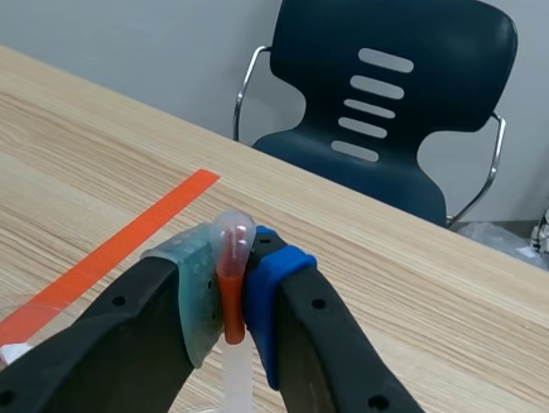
Q: What's the camera's distance to the spot at [28, 406]?
A: about 2.3 inches
Q: camera to the spot at [501, 205] distance pls
A: about 62.3 inches
Q: how far the spot at [501, 205] from the spot at [453, 351]
A: about 55.6 inches
Q: How far is the spot at [543, 399] away from the spot at [394, 172]?
A: about 31.3 inches
Q: Find the depth of the spot at [389, 217].
A: about 16.6 inches
Q: I'd like to know the distance between the spot at [28, 406] and the spot at [389, 217].
A: about 15.1 inches
